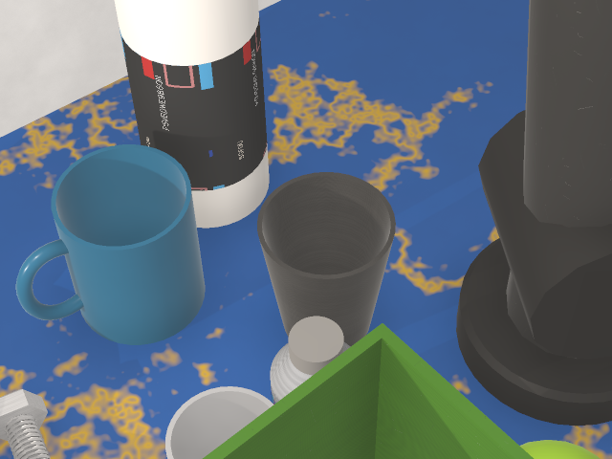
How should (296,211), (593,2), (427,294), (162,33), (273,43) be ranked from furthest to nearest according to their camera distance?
(273,43) > (427,294) > (296,211) > (162,33) > (593,2)

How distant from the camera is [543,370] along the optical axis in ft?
2.307

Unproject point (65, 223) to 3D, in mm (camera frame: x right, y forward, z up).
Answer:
(-152, 735, 4)

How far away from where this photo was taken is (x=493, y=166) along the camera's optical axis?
2.236 ft

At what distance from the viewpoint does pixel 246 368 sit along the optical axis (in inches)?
29.48

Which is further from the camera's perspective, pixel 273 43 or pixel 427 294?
pixel 273 43

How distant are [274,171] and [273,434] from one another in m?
0.345

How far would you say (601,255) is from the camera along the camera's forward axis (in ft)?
1.967

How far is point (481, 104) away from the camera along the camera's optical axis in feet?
2.941

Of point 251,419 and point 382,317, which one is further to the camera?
point 382,317

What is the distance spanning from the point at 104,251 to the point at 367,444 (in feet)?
0.630

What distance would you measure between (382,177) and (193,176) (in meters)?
0.149

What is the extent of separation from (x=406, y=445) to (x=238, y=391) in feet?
0.333

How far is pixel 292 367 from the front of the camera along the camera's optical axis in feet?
2.082

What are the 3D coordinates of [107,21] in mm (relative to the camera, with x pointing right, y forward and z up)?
(-176, 1030, 184)

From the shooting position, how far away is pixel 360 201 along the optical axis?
0.724 m

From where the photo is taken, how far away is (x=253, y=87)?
2.460 ft
